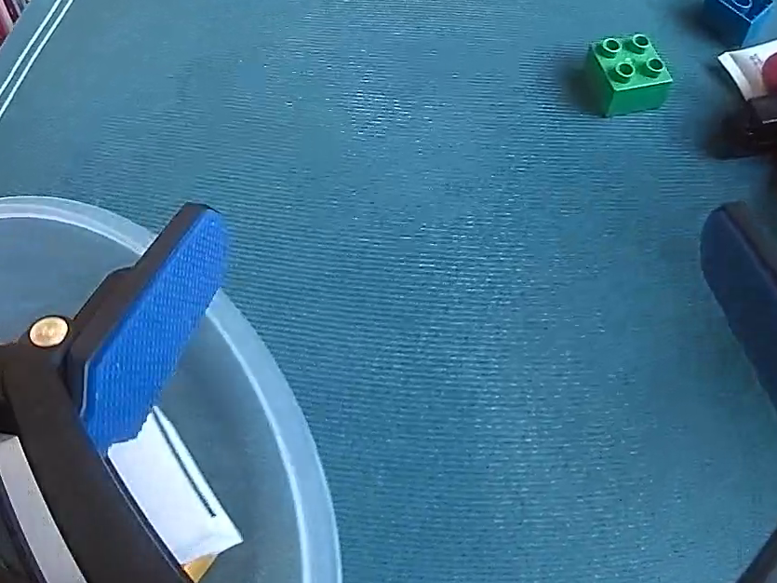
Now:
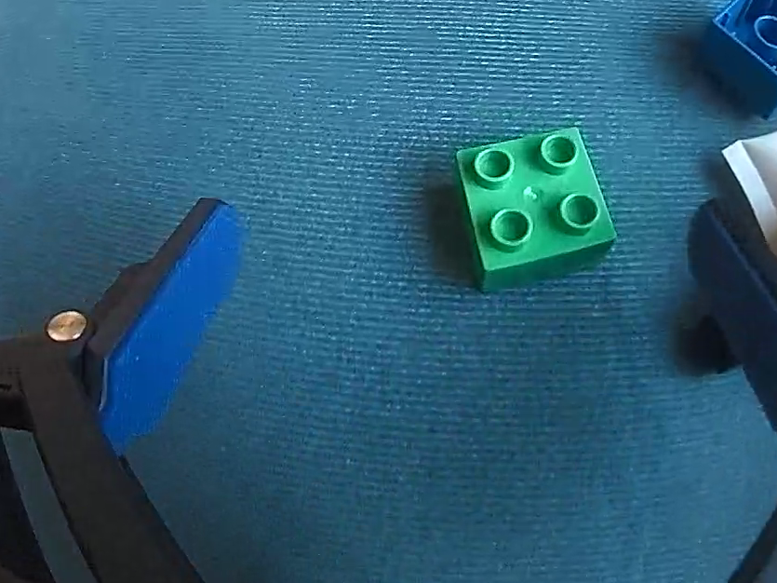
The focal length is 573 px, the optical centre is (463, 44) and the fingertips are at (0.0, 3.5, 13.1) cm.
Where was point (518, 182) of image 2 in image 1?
[623, 54]
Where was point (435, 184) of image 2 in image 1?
[565, 71]
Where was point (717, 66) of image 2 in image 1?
[710, 20]
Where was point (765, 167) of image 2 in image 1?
[741, 62]
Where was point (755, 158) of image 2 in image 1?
[735, 59]
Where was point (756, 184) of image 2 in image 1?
[736, 71]
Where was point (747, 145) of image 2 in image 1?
[730, 54]
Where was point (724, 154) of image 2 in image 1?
[718, 58]
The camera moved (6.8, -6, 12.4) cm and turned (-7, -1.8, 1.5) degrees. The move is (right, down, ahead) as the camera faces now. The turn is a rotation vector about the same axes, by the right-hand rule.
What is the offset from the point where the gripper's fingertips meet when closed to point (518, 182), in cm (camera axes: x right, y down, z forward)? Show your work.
Same point in image 1: (623, 54)
Lens distortion: small
Corrected for the turn = (623, 54) rotated by (7, 1.8, -1.5) degrees = (643, -21)
Shift in y = -21 − 182 = -203 px
Pixels from centre = -21 − 44 = -65 px
Depth = (focal length × move down − pixels from centre × move ahead) / shift = (573 × (-6) − (-65) × 12.4) / (-203) = (-3438 − (-806)) / (-203) = -2632 / (-203) = 13.0 cm
Right of the camera = (x − centre x) × depth / focal length = (518 − 463) × 13.0 / 573 = 1.2 cm
Down from the camera = (y − centre y) × depth / focal length = (182 − 44) × 13.0 / 573 = 3.1 cm
From the fingertips = (right, down, depth) − fingertips = (1.2, 3.1, 13.0) − (0.0, 3.5, 13.1) = (1.2, -0.4, -0.1) cm
Between the fingers? yes
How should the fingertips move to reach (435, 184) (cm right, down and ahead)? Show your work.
Same point in image 1: (565, 71)
Lens distortion: small
Corrected for the turn = (565, 71) rotated by (7, 1.8, -1.5) degrees = (584, -2)
Shift in y = -2 − 184 = -186 px
Pixels from centre = -2 − 44 = -46 px
Depth = (focal length × move down − pixels from centre × move ahead) / shift = (573 × (-6) − (-46) × 12.4) / (-186) = (-3438 − (-570.4)) / (-186) = -2867.6 / (-186) = 15.4 cm
Right of the camera = (x − centre x) × depth / focal length = (435 − 463) × 15.4 / 573 = -0.8 cm
Down from the camera = (y − centre y) × depth / focal length = (184 − 44) × 15.4 / 573 = 3.8 cm
From the fingertips = (right, down, depth) − fingertips = (-0.8, 3.8, 15.4) − (0.0, 3.5, 13.1) = (-0.8, 0.3, 2.3) cm
Between the fingers? no
